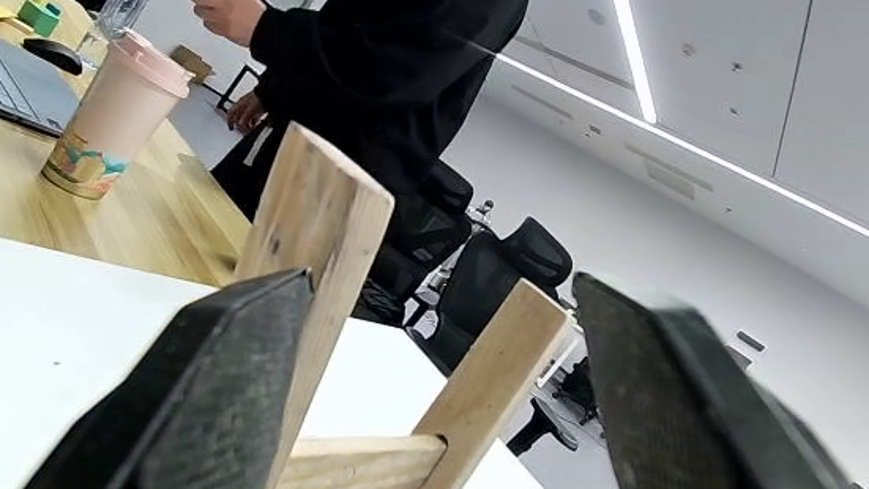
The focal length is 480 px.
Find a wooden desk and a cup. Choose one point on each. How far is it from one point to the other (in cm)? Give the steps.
Wooden desk: at (5, 160), depth: about 51.6 cm
Cup: at (108, 122), depth: about 54.1 cm
Difference across the image: about 10.6 cm
Depth difference = 54.1 - 51.6 = 2.5 cm
Straight-line distance = sqrt(difference across the image^2 + depth difference^2) = sqrt(10.6^2 + 2.5^2) = 10.9 cm
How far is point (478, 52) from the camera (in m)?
0.854
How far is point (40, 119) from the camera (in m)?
0.630
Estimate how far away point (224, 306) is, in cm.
7.0
